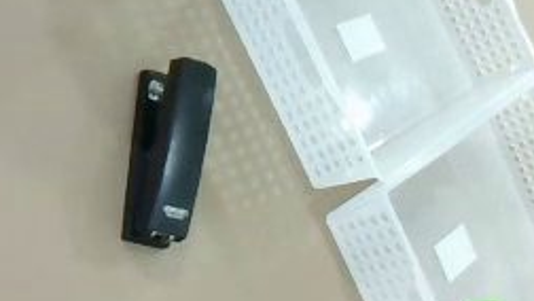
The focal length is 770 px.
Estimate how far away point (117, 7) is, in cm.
52.9
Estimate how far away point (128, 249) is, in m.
0.478
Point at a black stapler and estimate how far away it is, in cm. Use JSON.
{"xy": [170, 149], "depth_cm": 46.1}
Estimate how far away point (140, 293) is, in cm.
47.3
